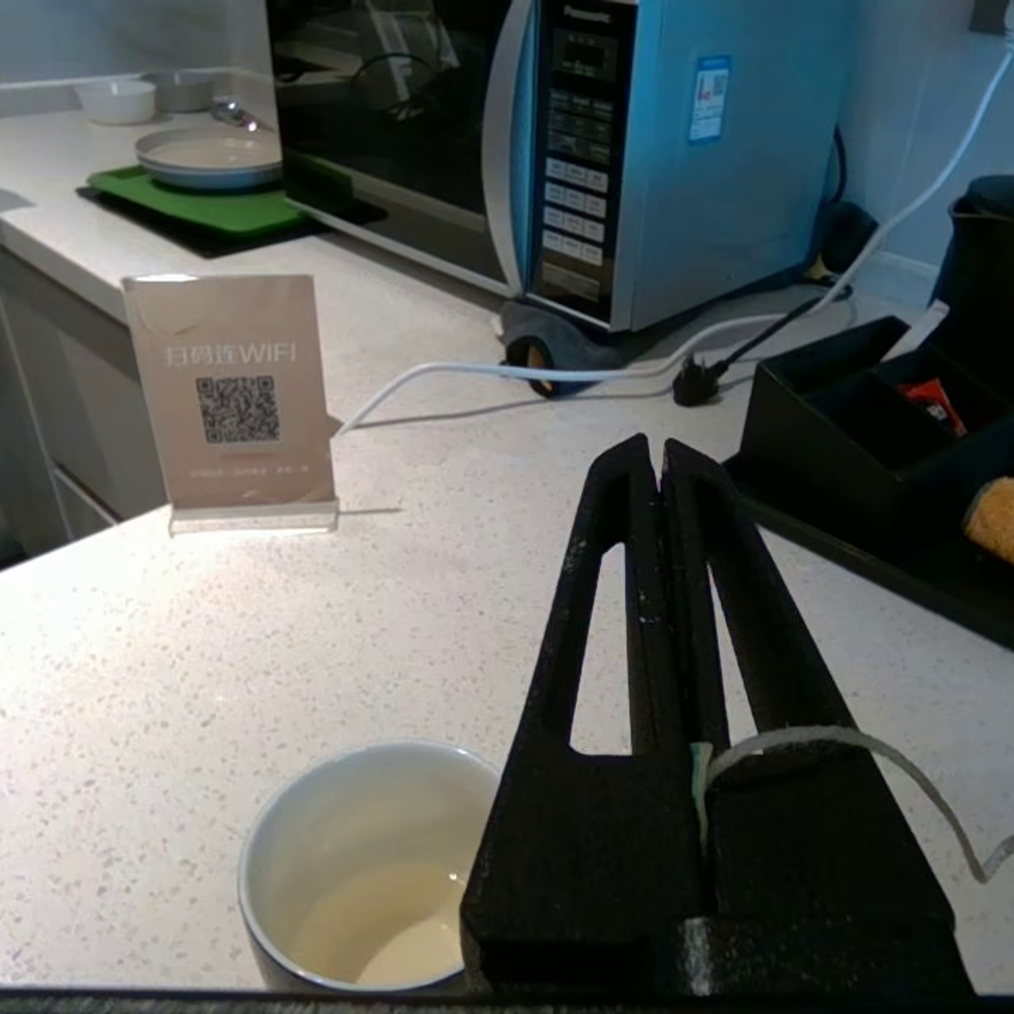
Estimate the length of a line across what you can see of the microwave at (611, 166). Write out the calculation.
True size ≈ 55.9 cm
Opposite edges: (285, 166), (830, 166)
Apparent size = 830 - 285 = 545 px
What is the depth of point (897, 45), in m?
0.849
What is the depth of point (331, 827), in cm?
30.1
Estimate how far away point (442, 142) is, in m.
0.803
